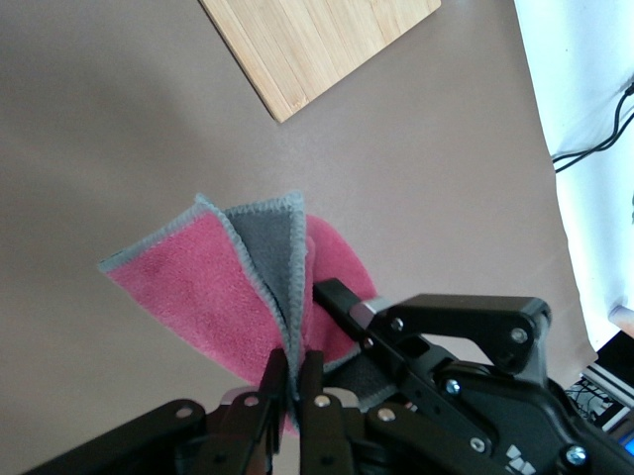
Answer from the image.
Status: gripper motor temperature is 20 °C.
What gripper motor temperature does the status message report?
The reported gripper motor temperature is 20 °C.
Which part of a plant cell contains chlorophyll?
The chloroplasts
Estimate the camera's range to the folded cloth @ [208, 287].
Around 16.4 centimeters.
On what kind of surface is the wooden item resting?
It is resting on a smooth, plain, brownish-grey surface.
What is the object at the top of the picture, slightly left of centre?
A light wooden board
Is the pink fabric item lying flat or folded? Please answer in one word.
Folded
